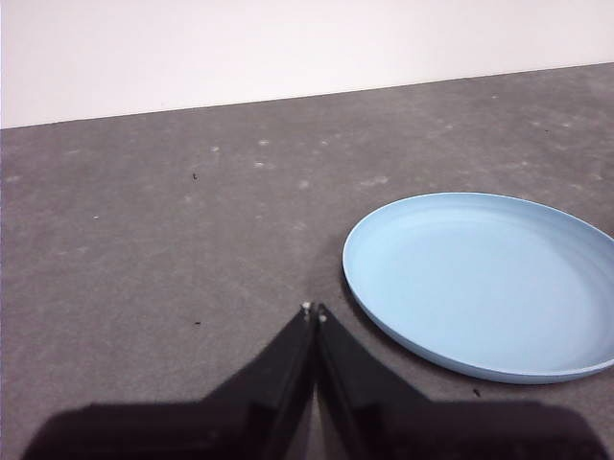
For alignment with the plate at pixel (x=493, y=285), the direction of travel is right.
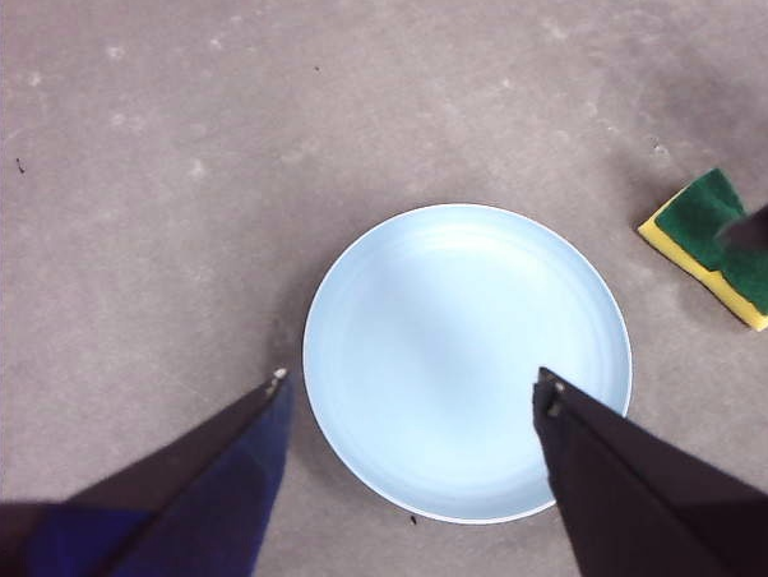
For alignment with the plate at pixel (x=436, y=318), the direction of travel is right.
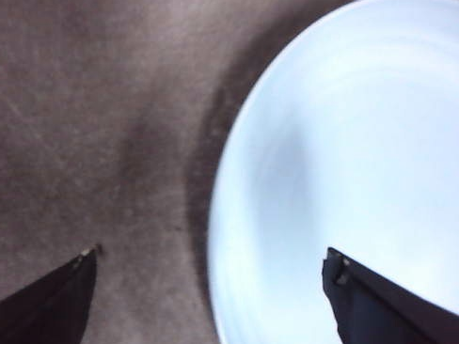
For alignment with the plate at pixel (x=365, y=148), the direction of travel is right.
